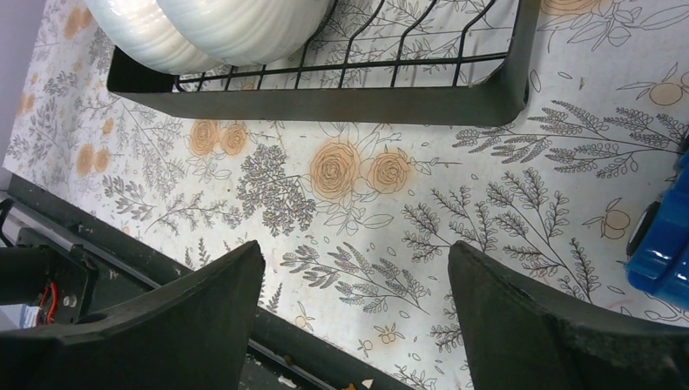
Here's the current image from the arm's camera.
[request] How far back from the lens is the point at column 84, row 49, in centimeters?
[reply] Estimated at 49.7cm.
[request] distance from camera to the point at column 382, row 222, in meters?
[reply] The depth is 0.230m.
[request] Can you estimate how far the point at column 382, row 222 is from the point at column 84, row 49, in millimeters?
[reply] Close to 492mm.
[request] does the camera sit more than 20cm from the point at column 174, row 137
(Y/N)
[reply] Y.
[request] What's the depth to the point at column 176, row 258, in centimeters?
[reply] Looks like 33.2cm.
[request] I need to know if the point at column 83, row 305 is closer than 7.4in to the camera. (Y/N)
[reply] N.
